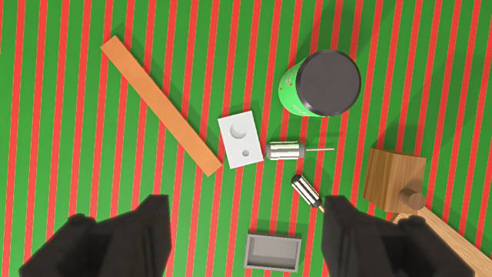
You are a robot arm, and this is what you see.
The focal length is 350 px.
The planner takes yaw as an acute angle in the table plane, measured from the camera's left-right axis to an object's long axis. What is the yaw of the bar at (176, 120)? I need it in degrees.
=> 51 deg
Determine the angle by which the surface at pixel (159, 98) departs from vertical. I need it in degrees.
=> 89 deg
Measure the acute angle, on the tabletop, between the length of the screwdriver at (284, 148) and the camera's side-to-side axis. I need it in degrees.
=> 2 deg
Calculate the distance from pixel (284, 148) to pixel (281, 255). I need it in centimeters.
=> 15 centimeters
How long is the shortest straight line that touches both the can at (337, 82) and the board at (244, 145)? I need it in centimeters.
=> 4 centimeters
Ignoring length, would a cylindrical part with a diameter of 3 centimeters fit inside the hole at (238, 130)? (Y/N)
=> N
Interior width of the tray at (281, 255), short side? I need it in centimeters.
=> 4 centimeters
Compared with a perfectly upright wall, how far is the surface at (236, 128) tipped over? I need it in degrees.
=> 89 deg
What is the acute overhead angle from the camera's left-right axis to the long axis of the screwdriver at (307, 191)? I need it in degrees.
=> 49 deg
